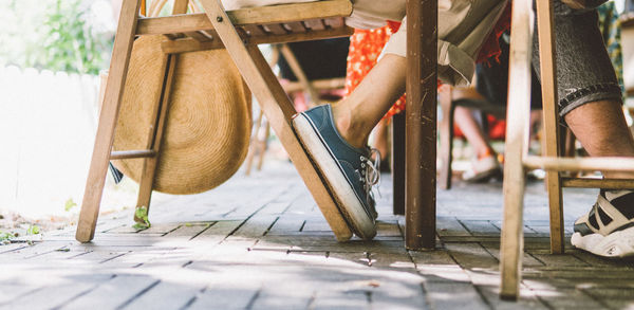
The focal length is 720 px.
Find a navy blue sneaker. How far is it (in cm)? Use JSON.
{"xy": [341, 168], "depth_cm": 129.3}
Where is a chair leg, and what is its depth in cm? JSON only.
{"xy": [155, 138], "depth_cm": 160.6}
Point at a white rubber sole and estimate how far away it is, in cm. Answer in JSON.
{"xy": [334, 178], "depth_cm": 128.5}
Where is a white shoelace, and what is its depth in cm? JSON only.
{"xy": [371, 174], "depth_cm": 137.1}
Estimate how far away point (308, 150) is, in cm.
131.0
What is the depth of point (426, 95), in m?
1.25
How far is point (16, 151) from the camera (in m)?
2.05
